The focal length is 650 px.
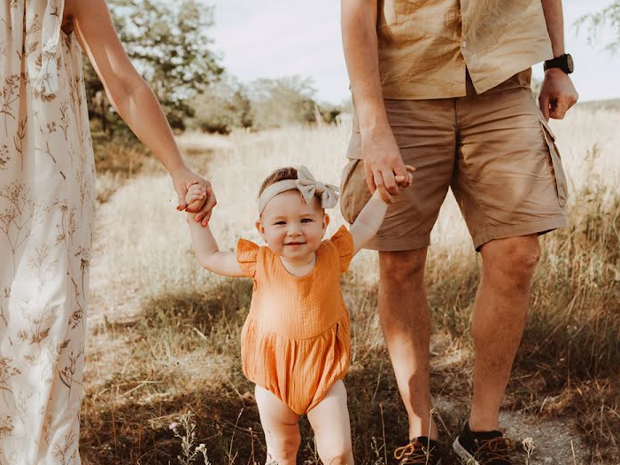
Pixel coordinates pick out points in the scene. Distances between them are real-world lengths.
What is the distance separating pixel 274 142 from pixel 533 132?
834 cm

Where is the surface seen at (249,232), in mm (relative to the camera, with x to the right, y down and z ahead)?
(-537, 0, 5789)

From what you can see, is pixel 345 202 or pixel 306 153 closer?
pixel 345 202

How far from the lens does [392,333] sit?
8.08ft

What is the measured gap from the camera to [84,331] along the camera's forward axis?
2089 millimetres

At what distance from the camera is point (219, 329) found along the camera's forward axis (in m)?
3.62

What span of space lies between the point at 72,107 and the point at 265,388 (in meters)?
1.04

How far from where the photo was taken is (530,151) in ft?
7.22

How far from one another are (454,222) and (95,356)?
290cm

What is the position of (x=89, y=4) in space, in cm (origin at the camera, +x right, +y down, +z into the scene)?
(-66, -69, 199)

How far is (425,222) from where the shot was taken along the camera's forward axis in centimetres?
238

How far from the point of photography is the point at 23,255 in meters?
1.96

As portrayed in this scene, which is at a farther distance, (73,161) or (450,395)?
(450,395)

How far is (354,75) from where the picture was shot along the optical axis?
2111 millimetres

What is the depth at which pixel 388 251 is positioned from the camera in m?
2.41

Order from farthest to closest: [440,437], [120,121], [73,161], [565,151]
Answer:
[120,121]
[565,151]
[440,437]
[73,161]

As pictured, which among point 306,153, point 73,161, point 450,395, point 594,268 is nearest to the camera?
point 73,161

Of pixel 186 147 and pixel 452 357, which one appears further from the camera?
pixel 186 147

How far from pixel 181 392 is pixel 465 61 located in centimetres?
199

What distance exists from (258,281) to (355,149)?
2.20 feet

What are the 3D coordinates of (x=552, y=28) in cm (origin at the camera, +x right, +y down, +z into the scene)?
(93, -78, 245)

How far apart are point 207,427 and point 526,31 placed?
1983 millimetres

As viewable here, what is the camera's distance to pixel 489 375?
2.36 metres
